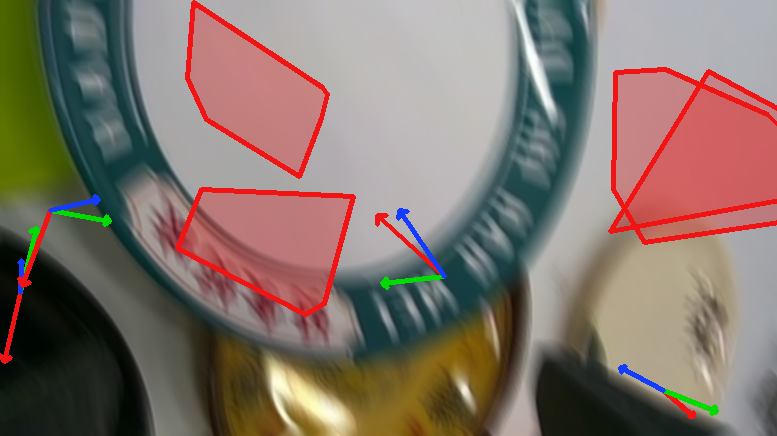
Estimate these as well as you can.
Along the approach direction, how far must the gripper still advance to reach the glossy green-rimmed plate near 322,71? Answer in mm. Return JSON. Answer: {"answer_mm": 113}
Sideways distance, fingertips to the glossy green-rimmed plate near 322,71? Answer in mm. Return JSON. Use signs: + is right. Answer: {"right_mm": -4}
